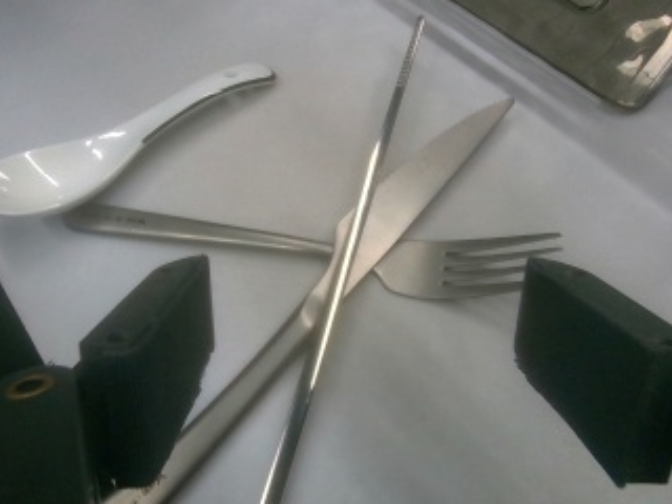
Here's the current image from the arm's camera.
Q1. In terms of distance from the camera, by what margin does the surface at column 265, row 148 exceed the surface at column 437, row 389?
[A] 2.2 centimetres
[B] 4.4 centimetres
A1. [B]

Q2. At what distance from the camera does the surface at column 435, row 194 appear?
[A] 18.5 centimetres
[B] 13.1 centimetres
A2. [A]

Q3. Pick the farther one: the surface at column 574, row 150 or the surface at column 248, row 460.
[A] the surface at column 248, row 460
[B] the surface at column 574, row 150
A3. [B]

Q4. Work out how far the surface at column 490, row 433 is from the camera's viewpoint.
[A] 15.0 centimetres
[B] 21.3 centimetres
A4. [A]

